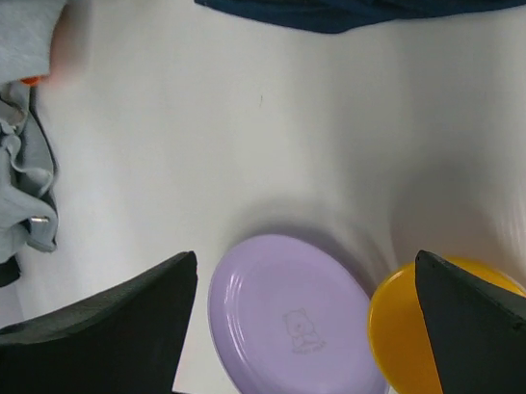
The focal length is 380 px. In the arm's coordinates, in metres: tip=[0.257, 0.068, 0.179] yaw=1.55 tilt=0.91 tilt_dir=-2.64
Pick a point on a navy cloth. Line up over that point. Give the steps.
Navy cloth: pixel (342, 7)
Spot straight below the gripper: (424, 214)
Error right in the image ≈ -0.053 m
Error up in the image ≈ 0.149 m
Image right, in the arm's axes = (cos(yaw), sin(yaw)) = (cos(1.55), sin(1.55)) = (0.021, 1.000)
Image up, in the arm's axes = (-sin(yaw), cos(yaw)) = (-1.000, 0.021)
Move = error right · image right + error up · image up = -0.053 · (0.021, 1.000) + 0.149 · (-1.000, 0.021) = (-0.150, -0.050) m
Goal = tip + move = (0.257, 0.068) + (-0.150, -0.050) = (0.107, 0.018) m
Distance to move = √((-0.150)² + (-0.050)²) = 0.158 m
Lined up before the move (within 0.02 m)? 0.158 ≥ 0.02, so no
